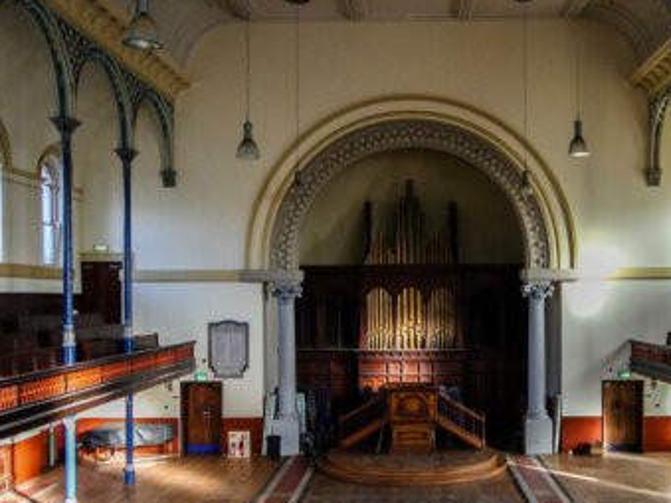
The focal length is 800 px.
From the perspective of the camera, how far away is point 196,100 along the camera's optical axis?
19.6 m

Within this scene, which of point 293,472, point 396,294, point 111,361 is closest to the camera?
point 111,361

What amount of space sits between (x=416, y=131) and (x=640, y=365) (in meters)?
7.47

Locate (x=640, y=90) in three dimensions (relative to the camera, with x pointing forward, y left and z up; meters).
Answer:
(18.46, -7.16, 3.76)

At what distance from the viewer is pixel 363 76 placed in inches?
751

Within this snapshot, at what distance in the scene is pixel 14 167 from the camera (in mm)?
18081

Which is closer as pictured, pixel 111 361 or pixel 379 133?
pixel 111 361

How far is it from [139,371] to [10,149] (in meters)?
5.84

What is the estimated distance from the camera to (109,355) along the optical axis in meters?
16.0

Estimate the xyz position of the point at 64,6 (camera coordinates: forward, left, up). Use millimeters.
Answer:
(14259, 4510, 4085)

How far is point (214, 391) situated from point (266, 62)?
784 cm

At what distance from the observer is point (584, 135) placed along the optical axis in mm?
18533

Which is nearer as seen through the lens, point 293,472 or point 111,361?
point 111,361

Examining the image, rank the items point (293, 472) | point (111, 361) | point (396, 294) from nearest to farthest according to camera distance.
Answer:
point (111, 361) → point (293, 472) → point (396, 294)

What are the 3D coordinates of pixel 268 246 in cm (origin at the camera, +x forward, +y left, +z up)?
(1938, 155, 9)

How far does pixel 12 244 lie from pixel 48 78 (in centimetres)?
371

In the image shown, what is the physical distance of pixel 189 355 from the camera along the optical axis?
1846 cm

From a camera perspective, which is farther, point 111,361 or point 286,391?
point 286,391

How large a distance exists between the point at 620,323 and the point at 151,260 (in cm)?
1122

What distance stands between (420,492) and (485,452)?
2.66 meters

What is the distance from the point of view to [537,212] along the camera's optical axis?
18.8 m

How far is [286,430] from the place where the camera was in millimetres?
18838

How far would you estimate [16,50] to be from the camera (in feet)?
56.2
